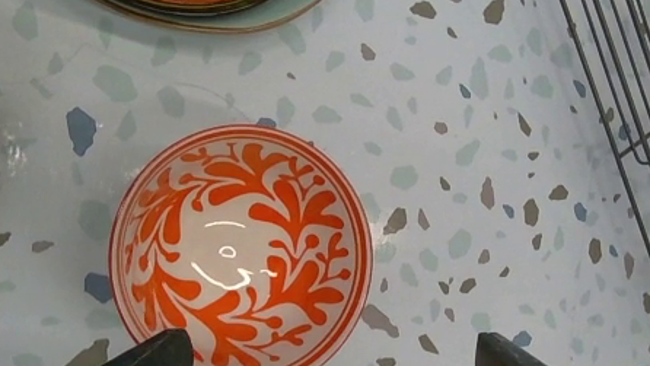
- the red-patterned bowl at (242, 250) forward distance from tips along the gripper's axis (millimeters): 109
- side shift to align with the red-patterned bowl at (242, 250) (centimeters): 5 to the left
